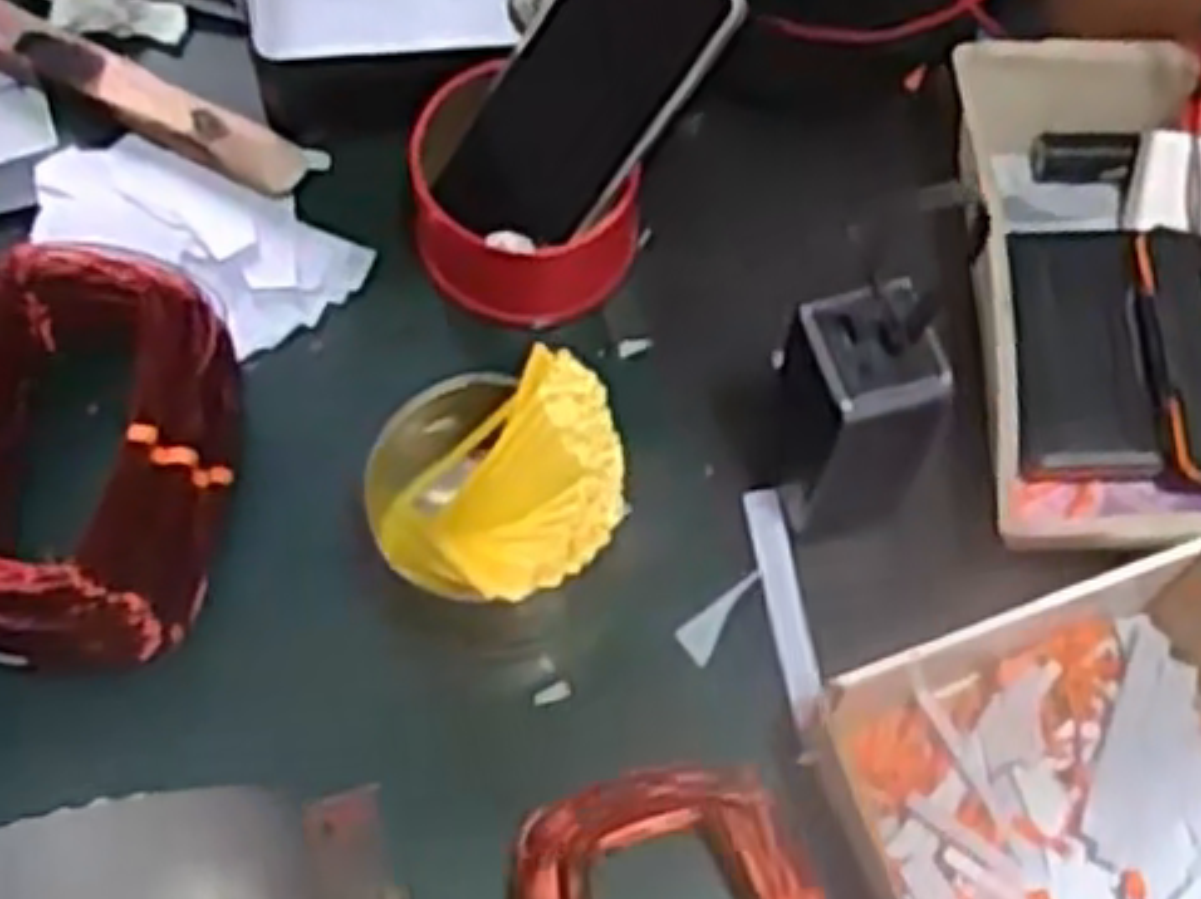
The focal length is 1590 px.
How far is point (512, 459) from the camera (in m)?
0.617
